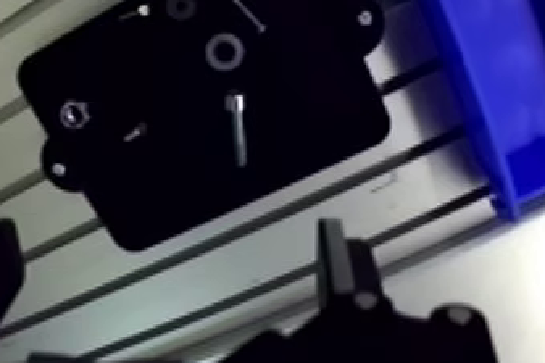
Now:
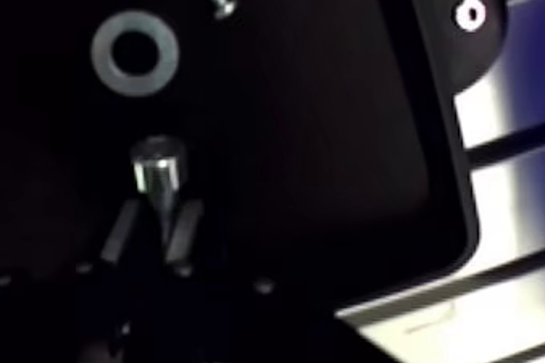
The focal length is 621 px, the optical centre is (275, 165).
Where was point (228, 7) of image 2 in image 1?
[263, 28]
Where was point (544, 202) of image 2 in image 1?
[428, 109]
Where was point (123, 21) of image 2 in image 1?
[219, 38]
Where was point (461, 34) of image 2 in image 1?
[362, 27]
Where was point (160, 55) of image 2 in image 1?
[235, 51]
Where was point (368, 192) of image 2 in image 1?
[335, 108]
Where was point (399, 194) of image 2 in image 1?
[350, 108]
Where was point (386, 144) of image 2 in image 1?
[339, 83]
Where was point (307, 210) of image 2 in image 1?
[307, 120]
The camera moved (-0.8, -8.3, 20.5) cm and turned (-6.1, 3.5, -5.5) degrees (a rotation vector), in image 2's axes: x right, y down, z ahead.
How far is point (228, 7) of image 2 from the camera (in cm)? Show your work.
In image 1: (263, 28)
Lens distortion: small
With the camera's turn undone = (263, 28) rotated by (6.1, -3.5, 5.5) degrees = (241, -46)
Disparity in y = -46 - 7 = -53 px
Pixels from centre = -46 - 165 = -211 px
Depth = (focal length × move down - pixels from centre × move ahead) / disparity = (621 × (-8.3) - (-211) × 20.5) / (-53) = (-5154.3 - (-4325.5)) / (-53) = -828.8 / (-53) = 15.6 cm
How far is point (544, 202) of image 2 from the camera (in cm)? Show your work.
In image 1: (428, 109)
Lens distortion: too large to triangulate
Depth by eye ≈ 19.3 cm
